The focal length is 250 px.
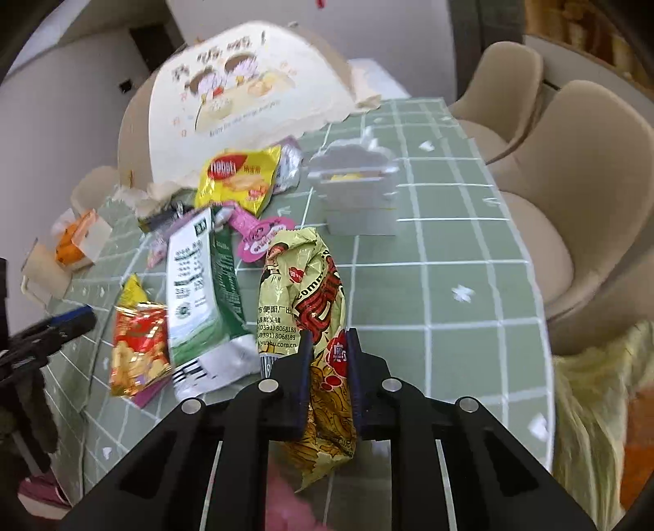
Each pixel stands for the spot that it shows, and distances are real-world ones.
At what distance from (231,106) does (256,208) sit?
0.219 metres

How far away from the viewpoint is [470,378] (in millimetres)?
121

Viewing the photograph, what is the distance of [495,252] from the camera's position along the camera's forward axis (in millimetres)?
159

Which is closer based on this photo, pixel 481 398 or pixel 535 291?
pixel 481 398

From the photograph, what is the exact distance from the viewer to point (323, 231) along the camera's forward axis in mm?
210

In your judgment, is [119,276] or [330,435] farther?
[119,276]

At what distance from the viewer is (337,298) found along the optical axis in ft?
0.437

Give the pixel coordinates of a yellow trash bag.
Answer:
(588, 408)

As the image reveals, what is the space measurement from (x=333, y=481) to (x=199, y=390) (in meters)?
0.106

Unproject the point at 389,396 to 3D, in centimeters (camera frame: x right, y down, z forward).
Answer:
(1.9, 3.8, 7.1)

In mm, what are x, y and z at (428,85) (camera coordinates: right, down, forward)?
(722, -1356, 1334)

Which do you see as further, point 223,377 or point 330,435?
point 223,377

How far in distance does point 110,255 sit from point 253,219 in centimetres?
32.0

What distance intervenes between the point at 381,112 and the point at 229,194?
0.867 feet

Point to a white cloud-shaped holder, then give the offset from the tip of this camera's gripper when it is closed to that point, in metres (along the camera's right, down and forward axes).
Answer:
[356, 191], offset (0.018, -0.092, 0.033)

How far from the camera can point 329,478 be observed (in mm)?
109

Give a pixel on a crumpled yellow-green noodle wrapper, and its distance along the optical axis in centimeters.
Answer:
(303, 286), 13.3 centimeters

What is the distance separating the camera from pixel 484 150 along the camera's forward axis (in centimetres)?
72.7

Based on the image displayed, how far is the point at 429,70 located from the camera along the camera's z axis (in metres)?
1.225

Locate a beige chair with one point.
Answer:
(592, 172)

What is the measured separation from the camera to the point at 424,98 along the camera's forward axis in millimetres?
340
